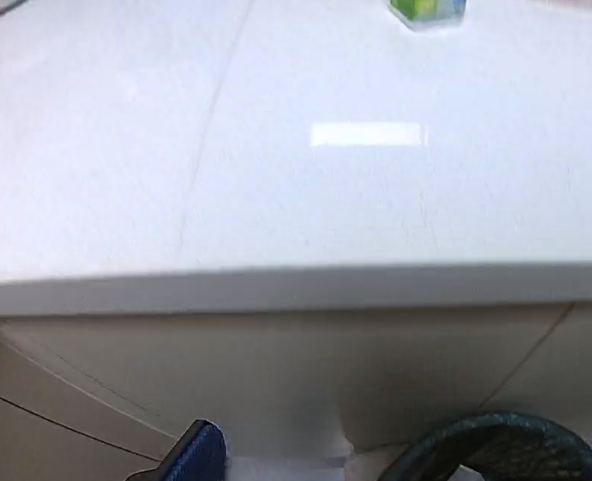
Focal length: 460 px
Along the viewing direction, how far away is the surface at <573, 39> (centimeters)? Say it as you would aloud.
twenty-six centimetres
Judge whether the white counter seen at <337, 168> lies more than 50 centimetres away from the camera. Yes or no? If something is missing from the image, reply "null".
no
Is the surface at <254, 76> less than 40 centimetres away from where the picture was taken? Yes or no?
yes
